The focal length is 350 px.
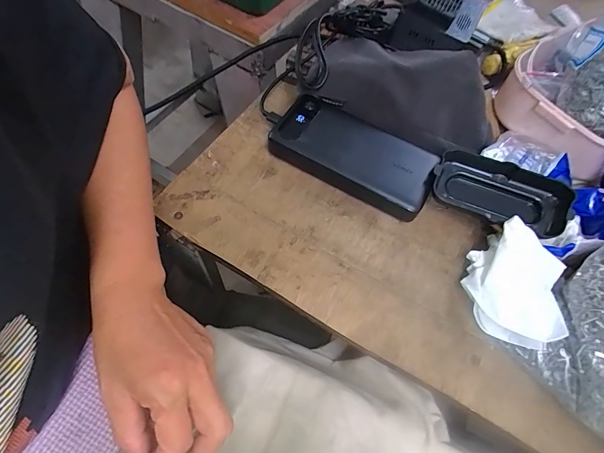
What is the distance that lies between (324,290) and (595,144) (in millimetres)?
273

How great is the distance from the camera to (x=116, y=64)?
281mm

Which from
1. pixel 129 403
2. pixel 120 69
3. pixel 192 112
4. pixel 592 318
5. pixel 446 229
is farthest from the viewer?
pixel 192 112

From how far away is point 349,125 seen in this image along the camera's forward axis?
0.346 metres

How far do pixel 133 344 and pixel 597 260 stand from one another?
33.1 centimetres

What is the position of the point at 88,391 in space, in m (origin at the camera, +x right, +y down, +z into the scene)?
(-0.163, 0.126, 0.268)

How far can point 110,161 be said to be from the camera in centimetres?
26.8

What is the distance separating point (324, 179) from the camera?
33.3 centimetres

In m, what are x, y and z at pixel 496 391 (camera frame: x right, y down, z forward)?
(0.146, 0.124, 0.265)

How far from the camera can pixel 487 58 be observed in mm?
397

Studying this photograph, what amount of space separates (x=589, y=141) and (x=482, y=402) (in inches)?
9.65

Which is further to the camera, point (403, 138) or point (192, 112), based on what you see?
point (192, 112)

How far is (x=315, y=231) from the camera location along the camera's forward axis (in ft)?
1.027

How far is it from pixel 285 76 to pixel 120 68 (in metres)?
0.174

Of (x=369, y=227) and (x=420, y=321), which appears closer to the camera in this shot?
(x=420, y=321)

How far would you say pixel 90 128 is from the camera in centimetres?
25.4

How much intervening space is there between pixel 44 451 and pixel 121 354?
11.0 centimetres

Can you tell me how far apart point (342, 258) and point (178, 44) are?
1534mm

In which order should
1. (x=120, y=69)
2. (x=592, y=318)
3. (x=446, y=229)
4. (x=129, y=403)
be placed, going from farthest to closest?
(x=446, y=229), (x=120, y=69), (x=592, y=318), (x=129, y=403)

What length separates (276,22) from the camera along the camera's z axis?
506 millimetres

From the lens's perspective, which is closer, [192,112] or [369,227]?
[369,227]

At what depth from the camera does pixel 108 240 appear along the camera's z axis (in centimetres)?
24.9

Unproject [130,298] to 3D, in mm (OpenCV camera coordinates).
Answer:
(-115, 49, 237)
